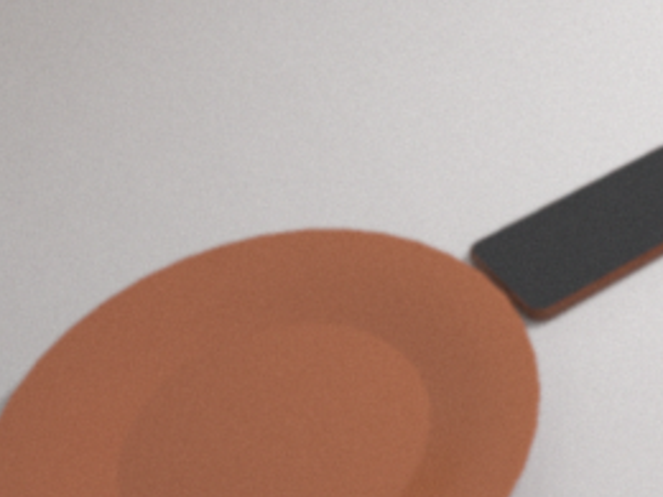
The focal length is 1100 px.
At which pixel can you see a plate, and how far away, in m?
(258, 449), 0.504 m

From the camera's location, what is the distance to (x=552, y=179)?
0.607 meters

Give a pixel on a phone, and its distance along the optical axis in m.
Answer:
(605, 230), 0.554 m

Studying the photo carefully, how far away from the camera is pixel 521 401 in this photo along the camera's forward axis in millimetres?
469

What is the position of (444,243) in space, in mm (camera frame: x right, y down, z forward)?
(60, -3, 586)

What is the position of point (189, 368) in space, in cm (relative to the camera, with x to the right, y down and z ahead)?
(-6.5, 5.8, 55.3)

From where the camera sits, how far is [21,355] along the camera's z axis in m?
0.592

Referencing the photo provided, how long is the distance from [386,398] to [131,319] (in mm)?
138

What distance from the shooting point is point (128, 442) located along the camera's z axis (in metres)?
0.526

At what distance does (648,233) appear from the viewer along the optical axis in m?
0.546

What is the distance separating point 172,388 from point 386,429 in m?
0.110

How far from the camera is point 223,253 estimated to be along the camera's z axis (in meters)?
0.586

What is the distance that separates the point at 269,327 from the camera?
22.11 inches

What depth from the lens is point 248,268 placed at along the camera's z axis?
0.580 metres
